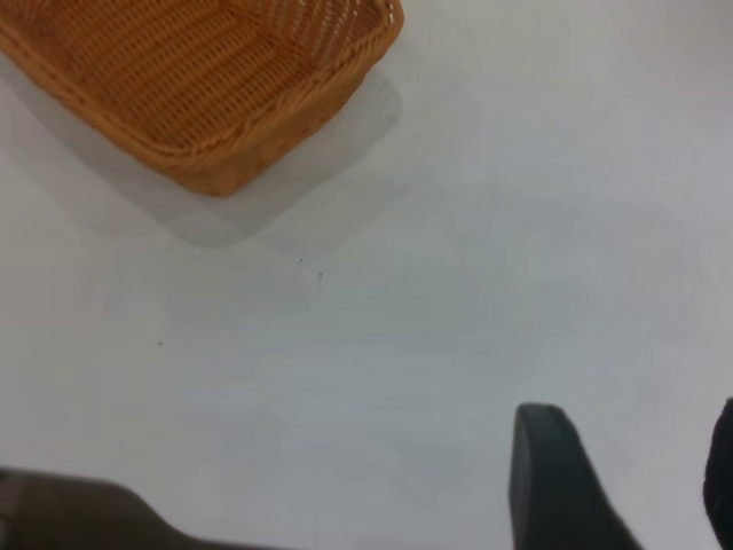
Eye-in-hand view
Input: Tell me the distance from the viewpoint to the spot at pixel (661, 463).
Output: Close to 41.7 cm.
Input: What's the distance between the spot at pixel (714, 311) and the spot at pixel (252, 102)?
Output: It's about 34.8 cm.
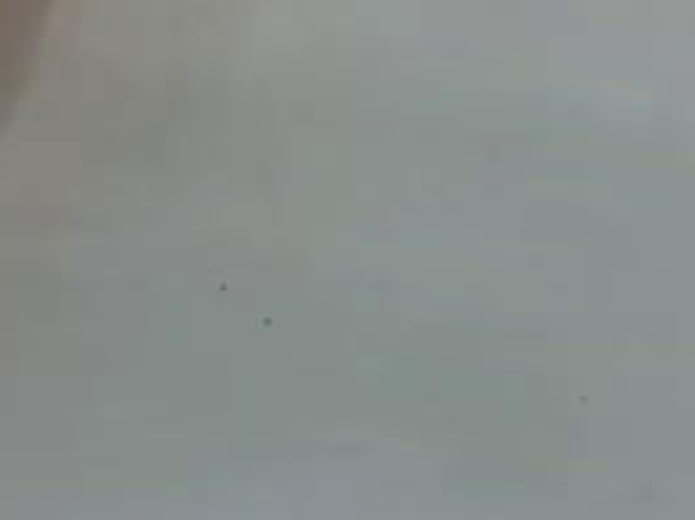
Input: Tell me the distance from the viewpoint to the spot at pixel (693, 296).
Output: Close to 46.9 cm.
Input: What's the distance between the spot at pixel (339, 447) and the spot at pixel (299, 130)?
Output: It's about 10.4 cm.
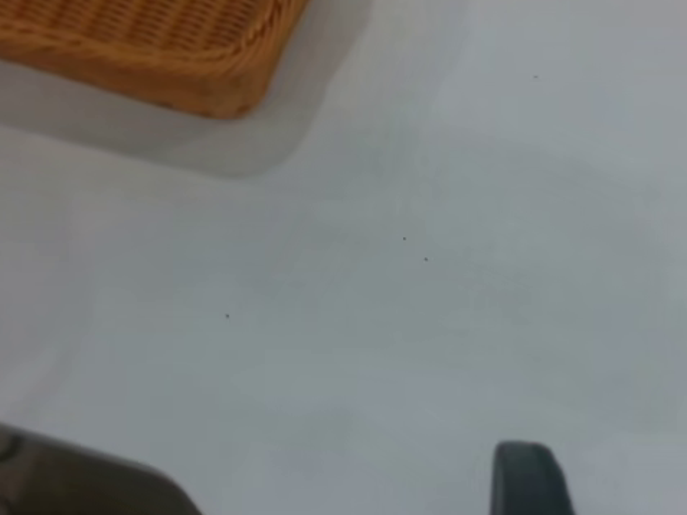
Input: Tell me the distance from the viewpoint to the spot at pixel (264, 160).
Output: Close to 49.8 cm.
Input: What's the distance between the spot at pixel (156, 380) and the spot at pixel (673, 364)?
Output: It's about 25.9 cm.
